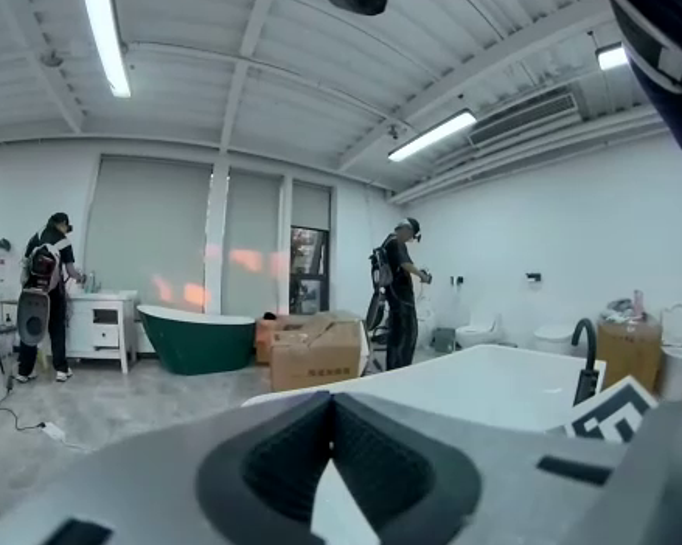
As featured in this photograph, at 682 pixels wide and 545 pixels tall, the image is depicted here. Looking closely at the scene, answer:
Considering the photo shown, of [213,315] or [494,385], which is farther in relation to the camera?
[213,315]

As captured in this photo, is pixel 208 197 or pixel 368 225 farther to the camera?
pixel 368 225

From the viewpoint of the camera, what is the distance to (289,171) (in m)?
3.220

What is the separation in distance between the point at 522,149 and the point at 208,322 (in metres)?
3.823

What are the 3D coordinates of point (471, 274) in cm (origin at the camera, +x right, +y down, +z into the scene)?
(190.3, 2.1, 317.8)

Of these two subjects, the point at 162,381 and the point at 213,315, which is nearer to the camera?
the point at 162,381

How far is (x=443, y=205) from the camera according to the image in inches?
142.16

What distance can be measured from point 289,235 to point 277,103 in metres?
1.673

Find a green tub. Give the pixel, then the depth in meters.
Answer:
[198, 337], 1.933 meters

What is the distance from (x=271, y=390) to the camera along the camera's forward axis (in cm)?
185.0

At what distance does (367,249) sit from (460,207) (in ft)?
5.346

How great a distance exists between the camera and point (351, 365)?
1.869 meters

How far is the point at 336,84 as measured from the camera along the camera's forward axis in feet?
6.256

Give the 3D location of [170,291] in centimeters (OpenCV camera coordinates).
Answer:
(-206.7, 22.6, 244.0)

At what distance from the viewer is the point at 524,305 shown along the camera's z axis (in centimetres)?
251.6

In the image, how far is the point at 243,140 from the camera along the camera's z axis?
266.7cm

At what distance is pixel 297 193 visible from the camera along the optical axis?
343.2 centimetres

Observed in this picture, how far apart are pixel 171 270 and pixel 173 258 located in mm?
154
